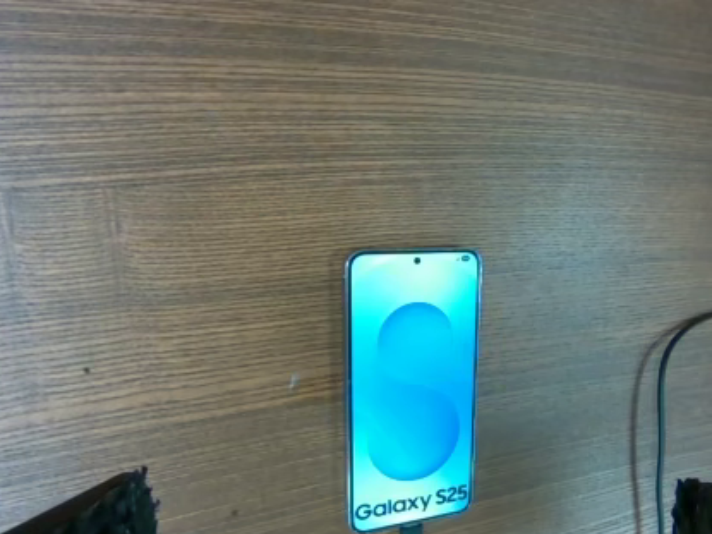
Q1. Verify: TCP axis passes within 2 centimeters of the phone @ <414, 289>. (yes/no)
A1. No

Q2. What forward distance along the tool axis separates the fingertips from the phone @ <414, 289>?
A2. 180 millimeters

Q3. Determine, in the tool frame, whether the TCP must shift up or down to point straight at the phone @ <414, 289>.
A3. Down

